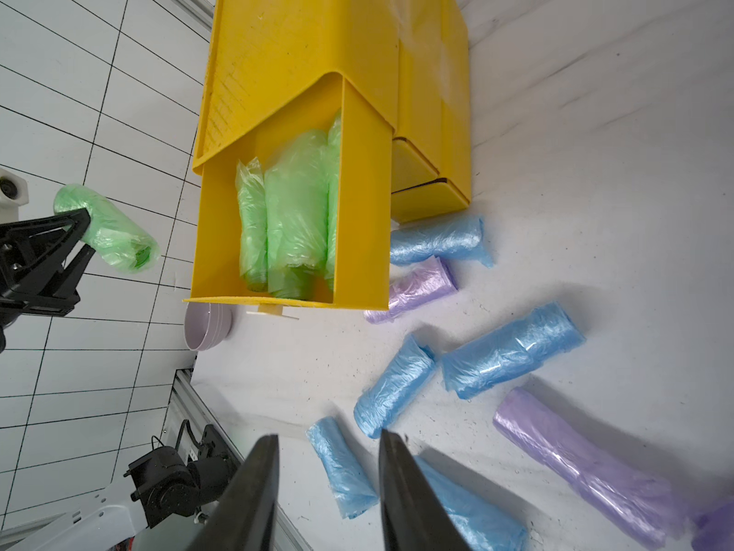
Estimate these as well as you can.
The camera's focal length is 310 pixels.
Measured from the camera, the point at (530, 402) is 26.7 centimeters away.
The depth of the point at (172, 167) exceeds that of the point at (332, 69) by 43.6 centimeters.
Between the point at (475, 521) and the point at (257, 447), the object deeper in the scene is the point at (475, 521).
Measured point to point, the point at (689, 299) and the point at (547, 152) are 15.1 centimeters apart.
The camera is separated from the point at (689, 299) by 24.6 centimeters.
The distance between the lens and the point at (547, 152) is 31.4 centimeters.
distance from the point at (475, 521) to the point at (257, 447) is roughly 25.8 centimeters
